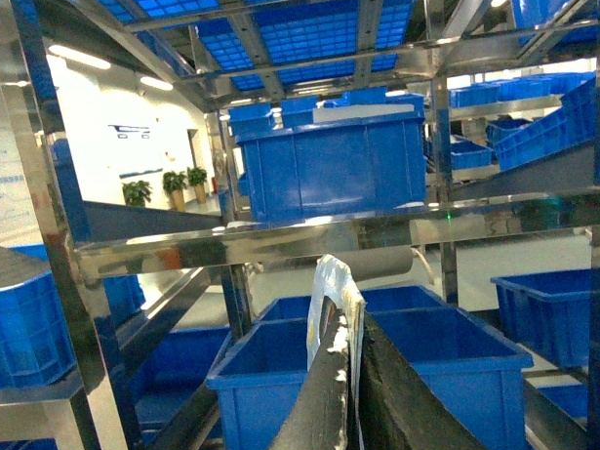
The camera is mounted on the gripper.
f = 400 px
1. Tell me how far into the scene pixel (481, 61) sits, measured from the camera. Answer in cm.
about 102.6 cm
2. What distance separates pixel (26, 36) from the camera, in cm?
about 42.3 cm
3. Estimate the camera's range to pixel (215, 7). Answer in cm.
about 67.1 cm
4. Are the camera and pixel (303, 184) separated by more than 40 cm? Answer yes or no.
yes
